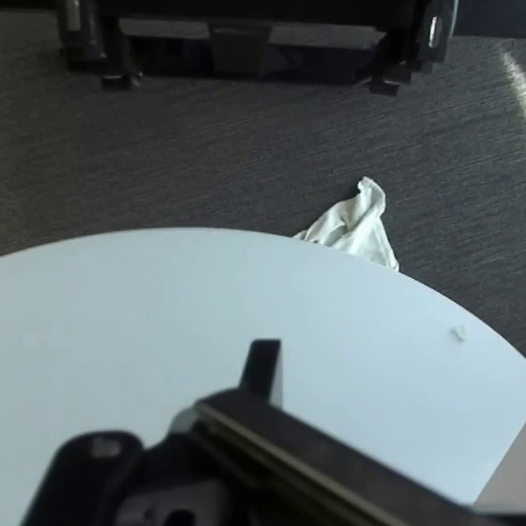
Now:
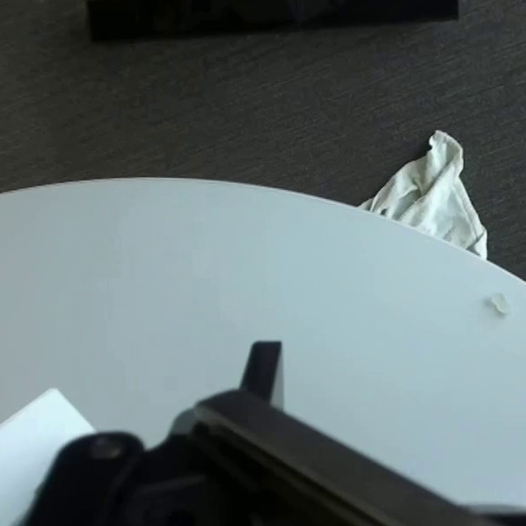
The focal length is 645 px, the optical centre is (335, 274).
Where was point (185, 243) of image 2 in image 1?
[245, 279]
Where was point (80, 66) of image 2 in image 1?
[45, 88]
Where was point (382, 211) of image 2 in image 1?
[314, 241]
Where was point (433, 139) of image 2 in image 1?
[361, 184]
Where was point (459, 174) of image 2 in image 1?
[380, 215]
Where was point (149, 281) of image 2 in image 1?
[215, 305]
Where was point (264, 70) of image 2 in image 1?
[220, 111]
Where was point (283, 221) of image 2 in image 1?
[319, 268]
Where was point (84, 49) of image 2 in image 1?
[50, 73]
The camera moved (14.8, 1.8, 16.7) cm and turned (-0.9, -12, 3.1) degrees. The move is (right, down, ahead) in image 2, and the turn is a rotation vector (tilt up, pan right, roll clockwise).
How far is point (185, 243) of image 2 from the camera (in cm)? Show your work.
In image 1: (245, 279)
Lens distortion: small
With the camera's turn undone = (245, 279) rotated by (0.9, 12, -3.1) degrees = (381, 270)
Parallax in x = 381 - 185 = 196 px
Pixels from centre = 381 - 335 = 46 px
Depth = (focal length × move right - pixels from centre × move ahead) / parallax = (645 × 14.8 - 46 × 16.7) / 196 = (9546 - 768.2) / 196 = 8777.8 / 196 = 44.8 cm
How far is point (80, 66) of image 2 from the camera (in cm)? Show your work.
In image 1: (45, 88)
Lens distortion: small
With the camera's turn undone = (45, 88) rotated by (0.9, 12, -3.1) degrees = (186, 102)
Parallax in x = 186 - 80 = 106 px
Pixels from centre = 186 - 335 = -149 px
Depth = (focal length × move right - pixels from centre × move ahead) / parallax = (645 × 14.8 - (-149) × 16.7) / 106 = (9546 - (-2488.3)) / 106 = 12034.3 / 106 = 113.5 cm
